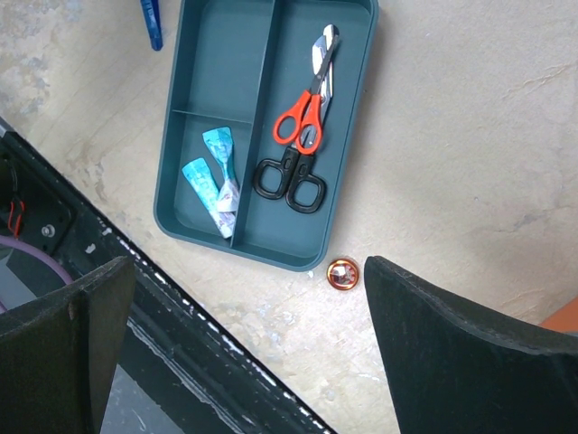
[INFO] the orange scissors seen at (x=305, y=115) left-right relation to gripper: Right
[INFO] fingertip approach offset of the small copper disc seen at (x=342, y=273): 8.8 cm
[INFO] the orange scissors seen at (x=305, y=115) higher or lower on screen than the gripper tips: Higher
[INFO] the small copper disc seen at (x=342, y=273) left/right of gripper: Right
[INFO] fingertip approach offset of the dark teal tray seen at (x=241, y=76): 22.5 cm
